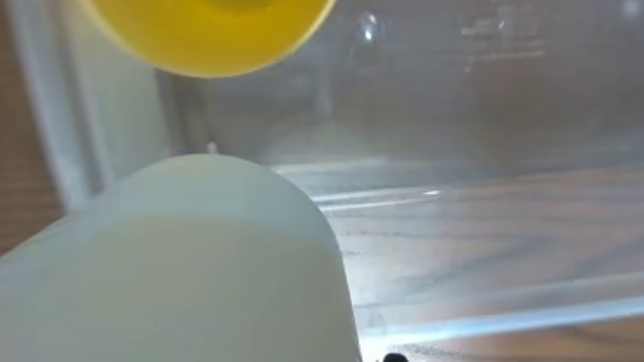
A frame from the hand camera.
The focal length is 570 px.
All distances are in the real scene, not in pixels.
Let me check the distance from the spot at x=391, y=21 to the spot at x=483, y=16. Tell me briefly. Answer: Just about 41 mm.
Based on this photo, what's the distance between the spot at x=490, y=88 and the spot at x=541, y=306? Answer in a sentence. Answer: I'd say 124 mm.
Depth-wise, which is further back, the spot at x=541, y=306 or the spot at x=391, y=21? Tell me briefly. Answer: Probably the spot at x=541, y=306.
